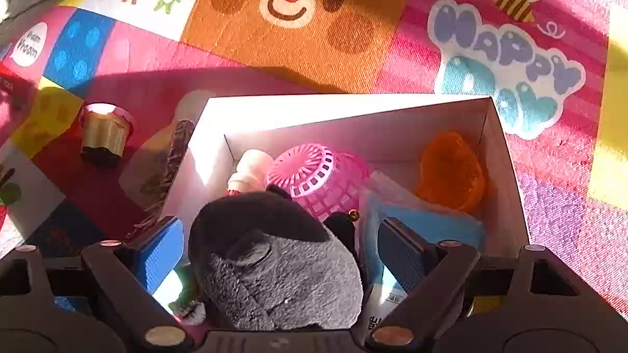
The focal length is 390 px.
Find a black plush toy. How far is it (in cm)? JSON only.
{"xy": [272, 269], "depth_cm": 14.3}
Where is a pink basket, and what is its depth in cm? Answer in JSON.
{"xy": [318, 178], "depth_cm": 23.4}
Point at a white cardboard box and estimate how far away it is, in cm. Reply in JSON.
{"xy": [387, 130], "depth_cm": 25.7}
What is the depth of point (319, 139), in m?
0.278
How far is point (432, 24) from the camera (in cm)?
29.4
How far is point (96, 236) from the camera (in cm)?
28.0
